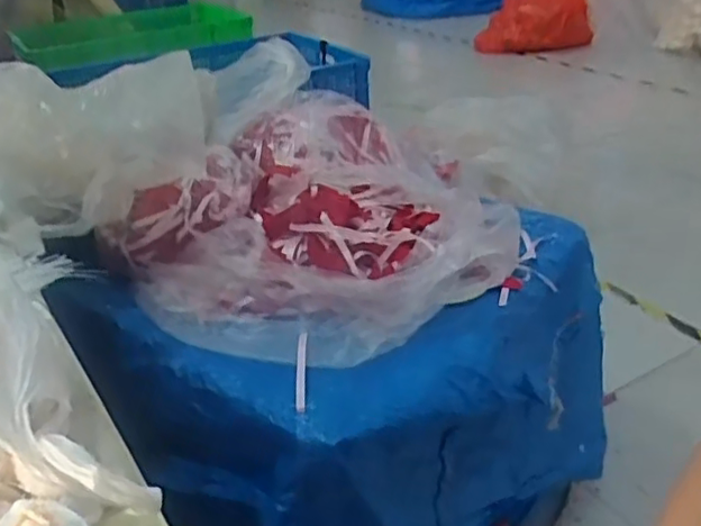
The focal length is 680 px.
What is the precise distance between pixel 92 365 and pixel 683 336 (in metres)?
1.436

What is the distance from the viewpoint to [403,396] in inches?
31.04

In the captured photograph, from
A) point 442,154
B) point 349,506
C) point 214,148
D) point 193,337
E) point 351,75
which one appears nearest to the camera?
point 349,506

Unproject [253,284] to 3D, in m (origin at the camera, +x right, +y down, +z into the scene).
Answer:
(-0.132, 0.030, 0.926)

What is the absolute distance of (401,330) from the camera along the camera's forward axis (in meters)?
0.885

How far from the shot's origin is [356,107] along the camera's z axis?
121.3 cm

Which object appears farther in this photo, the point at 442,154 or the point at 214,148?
the point at 442,154

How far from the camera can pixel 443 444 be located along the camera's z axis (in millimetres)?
928

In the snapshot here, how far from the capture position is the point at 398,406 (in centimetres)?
77.7

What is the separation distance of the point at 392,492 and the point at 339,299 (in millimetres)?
256

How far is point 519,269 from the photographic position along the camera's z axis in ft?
3.229

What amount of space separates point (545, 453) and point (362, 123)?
634mm

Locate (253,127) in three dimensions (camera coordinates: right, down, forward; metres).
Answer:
(-0.167, -0.233, 1.169)

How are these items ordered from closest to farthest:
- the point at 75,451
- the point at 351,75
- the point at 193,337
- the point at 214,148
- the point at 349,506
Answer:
the point at 75,451, the point at 349,506, the point at 193,337, the point at 214,148, the point at 351,75

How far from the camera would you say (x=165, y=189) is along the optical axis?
3.140 ft

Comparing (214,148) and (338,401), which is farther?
(214,148)

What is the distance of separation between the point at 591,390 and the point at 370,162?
1.769ft

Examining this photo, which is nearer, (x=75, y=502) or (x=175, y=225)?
(x=75, y=502)

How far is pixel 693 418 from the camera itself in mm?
1448

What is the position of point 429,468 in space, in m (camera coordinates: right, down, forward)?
(0.106, 0.274, 0.910)

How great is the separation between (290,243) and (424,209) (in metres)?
0.211

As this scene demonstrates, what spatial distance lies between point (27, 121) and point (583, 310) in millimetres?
809

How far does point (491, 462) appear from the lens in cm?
101.8
